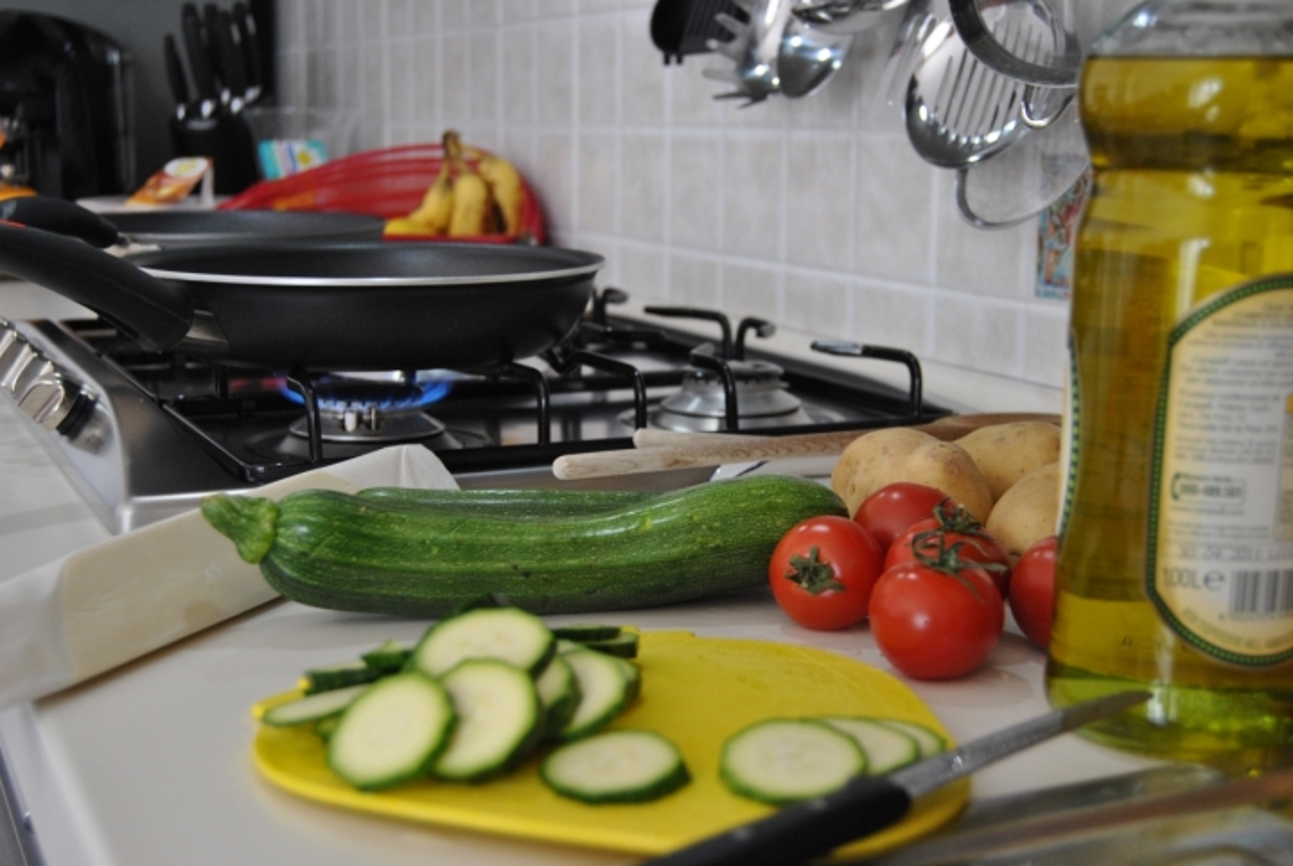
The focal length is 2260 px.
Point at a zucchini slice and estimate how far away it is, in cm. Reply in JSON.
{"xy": [616, 768], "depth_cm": 63.8}
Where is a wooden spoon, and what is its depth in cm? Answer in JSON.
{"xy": [751, 448], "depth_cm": 89.7}
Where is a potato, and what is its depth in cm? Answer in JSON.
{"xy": [909, 466], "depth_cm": 84.3}
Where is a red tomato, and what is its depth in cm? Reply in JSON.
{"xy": [936, 618], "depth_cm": 71.9}
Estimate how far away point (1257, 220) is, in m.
0.649
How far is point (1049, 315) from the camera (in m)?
1.137
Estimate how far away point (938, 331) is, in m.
1.240
